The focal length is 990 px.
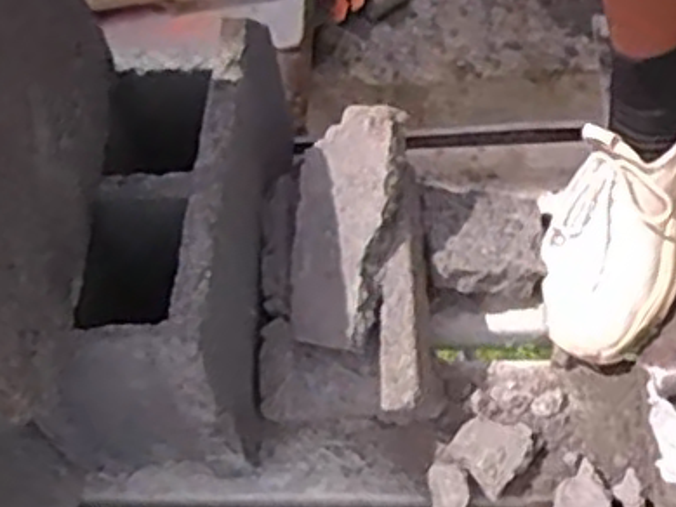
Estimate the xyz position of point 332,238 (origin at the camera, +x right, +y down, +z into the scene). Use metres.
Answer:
(-0.001, -0.012, 0.757)

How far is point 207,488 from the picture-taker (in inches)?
32.24

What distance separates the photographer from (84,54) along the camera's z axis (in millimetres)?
688

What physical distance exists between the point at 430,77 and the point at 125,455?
54.7 centimetres

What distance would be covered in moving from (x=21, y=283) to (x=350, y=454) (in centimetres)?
30.8

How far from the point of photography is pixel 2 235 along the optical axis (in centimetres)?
57.6

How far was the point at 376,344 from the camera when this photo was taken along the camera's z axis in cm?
74.5

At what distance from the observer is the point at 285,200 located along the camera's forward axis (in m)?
0.80

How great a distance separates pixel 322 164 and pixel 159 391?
0.22m

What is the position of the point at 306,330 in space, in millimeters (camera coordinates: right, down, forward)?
(-20, 57, 749)

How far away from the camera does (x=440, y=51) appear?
111.8 cm

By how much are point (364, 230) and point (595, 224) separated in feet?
0.62

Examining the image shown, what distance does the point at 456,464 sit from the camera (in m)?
0.76

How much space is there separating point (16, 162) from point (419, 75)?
61.1cm

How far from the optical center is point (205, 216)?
26.89 inches

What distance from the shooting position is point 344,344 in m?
0.74

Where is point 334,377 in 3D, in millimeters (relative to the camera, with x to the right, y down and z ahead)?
(1, 94, 765)
